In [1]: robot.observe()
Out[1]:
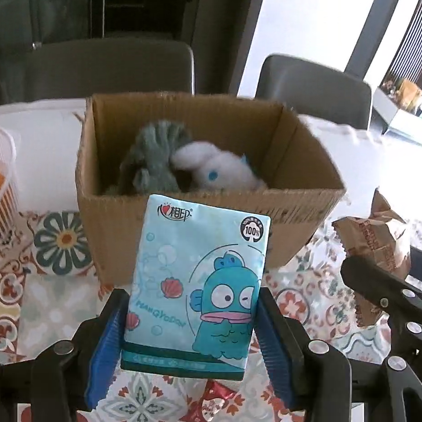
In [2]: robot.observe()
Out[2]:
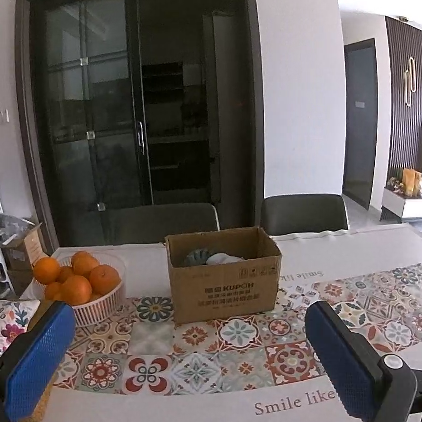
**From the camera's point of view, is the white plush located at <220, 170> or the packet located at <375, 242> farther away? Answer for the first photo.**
white plush

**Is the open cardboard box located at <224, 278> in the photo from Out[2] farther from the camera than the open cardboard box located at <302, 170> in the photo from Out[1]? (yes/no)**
yes

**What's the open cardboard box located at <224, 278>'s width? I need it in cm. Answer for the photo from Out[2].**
23.0

